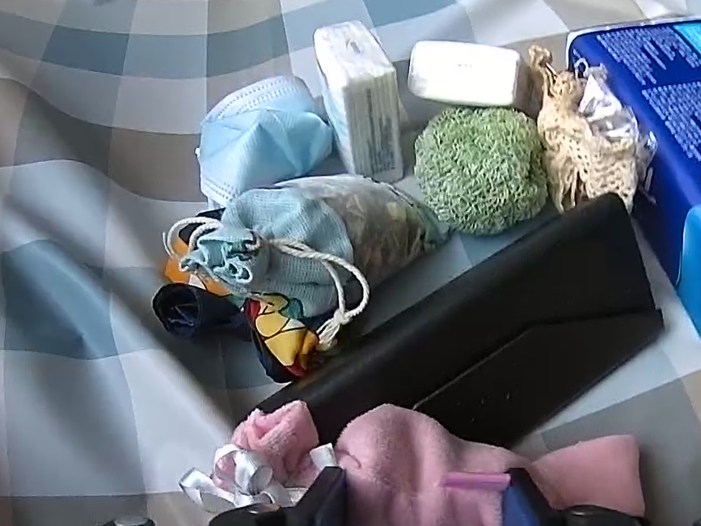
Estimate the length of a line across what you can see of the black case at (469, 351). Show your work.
Real span: about 6.4 cm
Endpoints: (433, 292), (523, 437)
Apparent span = sqrt((523 - 433)^2 + (437 - 292)^2) = 171 px
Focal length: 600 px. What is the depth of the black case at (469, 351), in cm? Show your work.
Distance = focal length * real span / apparent span = 600 * 6.4 / 171 = 22.5 cm
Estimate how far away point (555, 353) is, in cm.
21.7
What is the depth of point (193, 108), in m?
0.35
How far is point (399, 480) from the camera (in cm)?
14.7
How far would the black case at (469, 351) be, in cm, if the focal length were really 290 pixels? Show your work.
Distance = focal length * real span / apparent span = 290 * 6.4 / 171 = 10.9 cm
